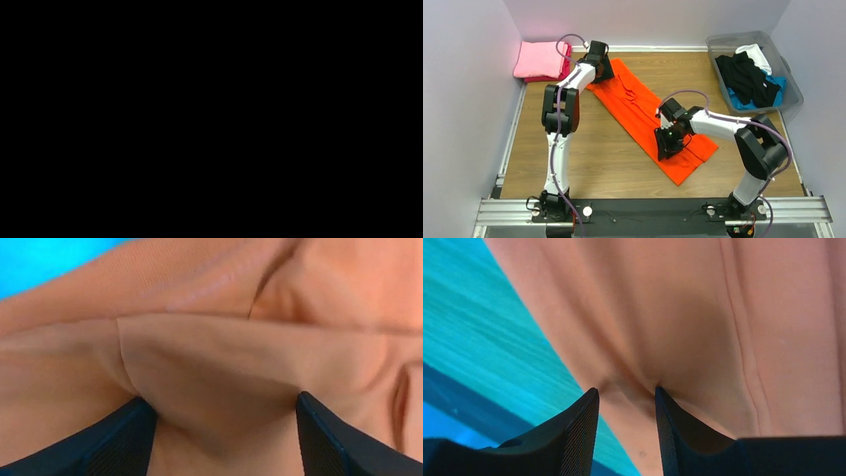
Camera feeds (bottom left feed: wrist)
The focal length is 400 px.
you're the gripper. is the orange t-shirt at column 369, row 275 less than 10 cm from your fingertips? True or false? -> true
